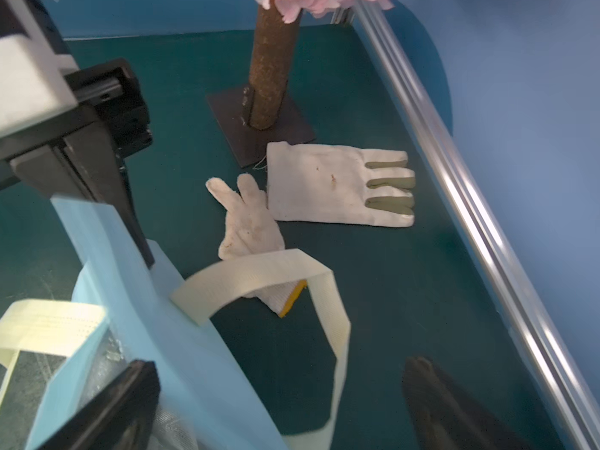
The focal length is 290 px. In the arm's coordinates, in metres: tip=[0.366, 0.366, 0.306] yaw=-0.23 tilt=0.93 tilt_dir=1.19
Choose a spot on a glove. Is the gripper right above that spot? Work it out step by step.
Glove: pixel (328, 182)
Going straight down, the gripper lands at: (231, 369)
Error right in the image ≈ 0.134 m
Error up in the image ≈ 0.251 m
Image right, in the arm's axes = (cos(yaw), sin(yaw)) = (cos(-0.23), sin(-0.23)) = (0.974, -0.228)
Image up, in the arm's axes = (-sin(yaw), cos(yaw)) = (0.228, 0.974)
Move = error right · image right + error up · image up = 0.134 · (0.974, -0.228) + 0.251 · (0.228, 0.974) = (0.188, 0.214) m
Target = tip + move = (0.366, 0.366) + (0.188, 0.214) = (0.554, 0.580) m
Length of the move = √(0.188² + 0.214²) = 0.285 m
Lined up (within 0.02 m)? 0.285 ≥ 0.02, so no
